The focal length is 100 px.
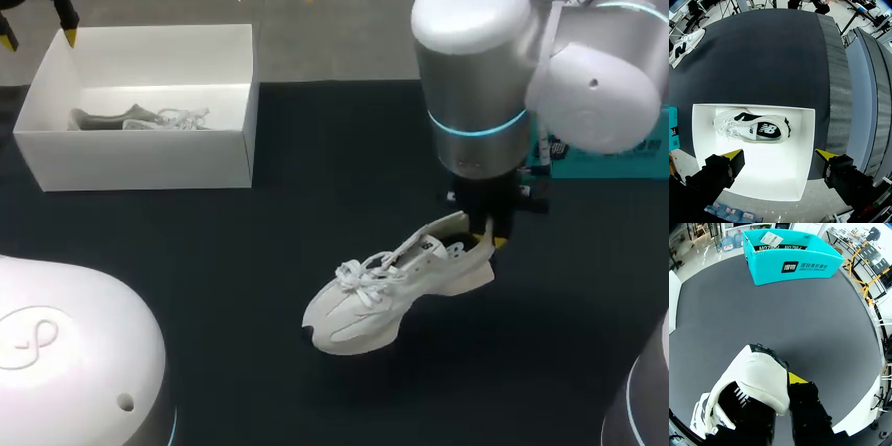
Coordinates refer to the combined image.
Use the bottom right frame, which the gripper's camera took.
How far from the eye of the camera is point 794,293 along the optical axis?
0.350 meters

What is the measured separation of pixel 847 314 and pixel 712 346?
22.29 inches

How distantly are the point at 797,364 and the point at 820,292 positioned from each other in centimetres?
31.6

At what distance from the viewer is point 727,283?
31.7 cm

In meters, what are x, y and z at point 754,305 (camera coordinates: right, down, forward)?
(-0.089, -0.100, 0.313)

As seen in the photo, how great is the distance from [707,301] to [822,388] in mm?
537

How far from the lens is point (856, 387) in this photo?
0.998 feet

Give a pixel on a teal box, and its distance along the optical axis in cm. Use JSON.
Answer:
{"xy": [791, 257], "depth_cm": 24.1}

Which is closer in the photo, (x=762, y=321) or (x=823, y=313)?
(x=762, y=321)

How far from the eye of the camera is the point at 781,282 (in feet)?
1.164

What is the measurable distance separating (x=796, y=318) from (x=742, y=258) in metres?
0.427

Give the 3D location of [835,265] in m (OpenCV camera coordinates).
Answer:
(0.251, -0.325, 0.315)

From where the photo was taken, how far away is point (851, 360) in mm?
328

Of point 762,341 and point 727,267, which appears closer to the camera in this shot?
point 762,341

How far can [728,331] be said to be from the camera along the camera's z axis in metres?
0.279

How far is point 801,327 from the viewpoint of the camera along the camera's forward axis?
32.1cm

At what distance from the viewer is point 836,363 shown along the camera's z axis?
0.313 metres

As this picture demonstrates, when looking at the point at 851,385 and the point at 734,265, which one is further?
the point at 734,265
